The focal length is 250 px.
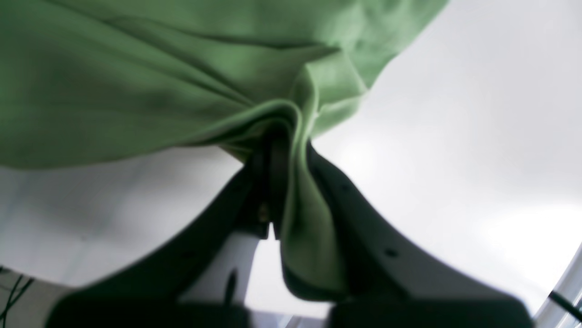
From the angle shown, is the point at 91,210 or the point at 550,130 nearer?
the point at 91,210

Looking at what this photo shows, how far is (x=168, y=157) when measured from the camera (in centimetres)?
13.4

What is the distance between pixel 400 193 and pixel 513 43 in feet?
0.454

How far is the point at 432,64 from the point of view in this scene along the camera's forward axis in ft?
0.543

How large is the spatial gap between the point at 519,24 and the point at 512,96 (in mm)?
53

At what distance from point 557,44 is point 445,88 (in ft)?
0.382

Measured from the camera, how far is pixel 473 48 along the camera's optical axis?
0.172 metres

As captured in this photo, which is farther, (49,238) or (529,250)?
(529,250)

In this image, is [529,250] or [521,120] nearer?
[521,120]

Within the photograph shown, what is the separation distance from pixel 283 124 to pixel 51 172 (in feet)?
0.364

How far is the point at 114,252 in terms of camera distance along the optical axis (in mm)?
143

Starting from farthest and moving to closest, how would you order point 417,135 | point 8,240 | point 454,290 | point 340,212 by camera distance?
point 417,135, point 8,240, point 340,212, point 454,290

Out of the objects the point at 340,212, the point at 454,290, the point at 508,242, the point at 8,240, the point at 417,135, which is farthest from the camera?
the point at 508,242

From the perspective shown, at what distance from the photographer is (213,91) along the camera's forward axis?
121 mm

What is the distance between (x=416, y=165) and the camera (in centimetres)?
18.9

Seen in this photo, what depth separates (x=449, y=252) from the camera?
0.781 ft

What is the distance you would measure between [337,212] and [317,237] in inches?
0.43

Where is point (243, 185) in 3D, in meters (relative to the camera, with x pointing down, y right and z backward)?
(0.007, -0.017, -0.085)

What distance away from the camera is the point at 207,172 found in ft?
0.470

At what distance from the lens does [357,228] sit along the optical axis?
0.216 feet

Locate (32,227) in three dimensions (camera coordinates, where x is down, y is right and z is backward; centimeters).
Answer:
(3.2, -13.2, -12.5)

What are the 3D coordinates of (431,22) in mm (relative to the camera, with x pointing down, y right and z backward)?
(-89, 88, -155)

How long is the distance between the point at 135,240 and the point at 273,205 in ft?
0.327
